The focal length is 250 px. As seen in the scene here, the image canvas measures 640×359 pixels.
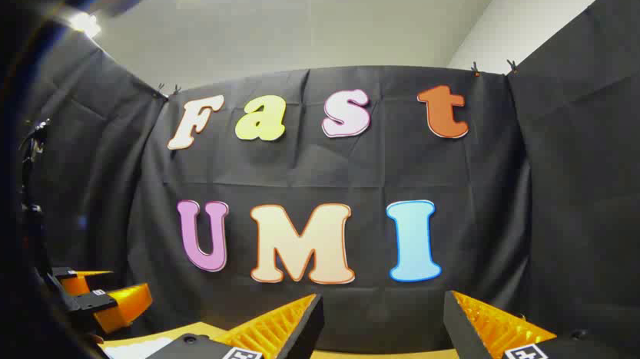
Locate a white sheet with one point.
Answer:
(135, 351)

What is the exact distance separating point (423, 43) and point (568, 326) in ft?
8.880

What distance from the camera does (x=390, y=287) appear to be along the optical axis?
72.9 centimetres

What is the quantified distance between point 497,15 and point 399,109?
4.400ft

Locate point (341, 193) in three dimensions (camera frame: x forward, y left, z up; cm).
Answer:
(89.0, -7.7, -5.8)

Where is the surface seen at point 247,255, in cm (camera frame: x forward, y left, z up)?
(86.7, 28.5, -31.4)

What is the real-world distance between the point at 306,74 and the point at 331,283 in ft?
3.464

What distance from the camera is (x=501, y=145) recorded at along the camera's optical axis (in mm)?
771

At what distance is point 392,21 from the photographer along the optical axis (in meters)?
1.796

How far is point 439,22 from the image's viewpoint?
1641 millimetres

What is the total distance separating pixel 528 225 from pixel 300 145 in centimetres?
96.2

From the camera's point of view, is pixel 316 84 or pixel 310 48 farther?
pixel 310 48

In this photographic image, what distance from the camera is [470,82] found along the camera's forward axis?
0.920 metres

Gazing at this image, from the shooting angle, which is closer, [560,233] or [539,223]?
[560,233]

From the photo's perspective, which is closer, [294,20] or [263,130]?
[263,130]

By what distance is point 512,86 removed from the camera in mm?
809

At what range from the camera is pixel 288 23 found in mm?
1991

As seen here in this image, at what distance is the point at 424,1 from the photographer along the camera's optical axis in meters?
1.450
